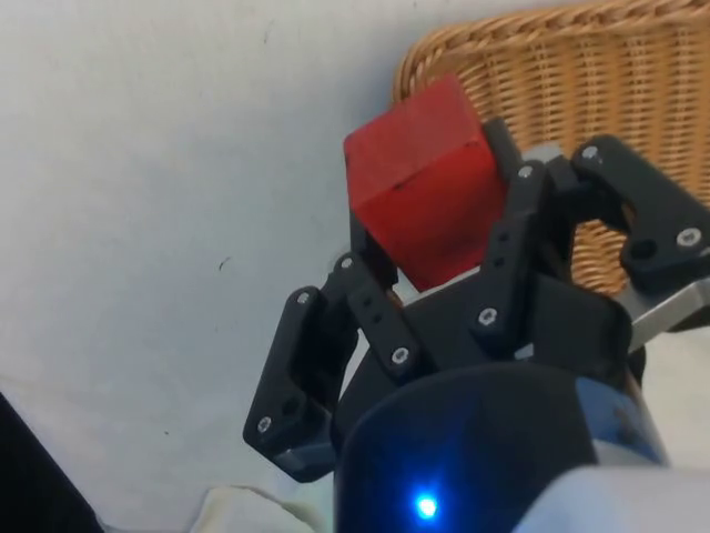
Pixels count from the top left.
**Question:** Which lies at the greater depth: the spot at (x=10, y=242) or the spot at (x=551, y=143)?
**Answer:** The spot at (x=10, y=242).

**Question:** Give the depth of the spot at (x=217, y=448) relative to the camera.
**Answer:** Around 62.8 centimeters.

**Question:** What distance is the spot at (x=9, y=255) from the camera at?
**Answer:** Around 48.5 centimeters.

